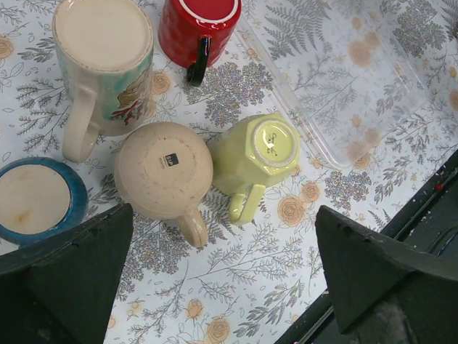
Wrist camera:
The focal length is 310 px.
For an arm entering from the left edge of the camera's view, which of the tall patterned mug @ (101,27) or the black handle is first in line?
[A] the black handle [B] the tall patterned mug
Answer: B
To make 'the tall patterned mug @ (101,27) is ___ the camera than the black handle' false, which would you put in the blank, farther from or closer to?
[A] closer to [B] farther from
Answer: B
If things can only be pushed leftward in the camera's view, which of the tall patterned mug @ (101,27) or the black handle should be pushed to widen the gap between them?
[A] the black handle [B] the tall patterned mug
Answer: B
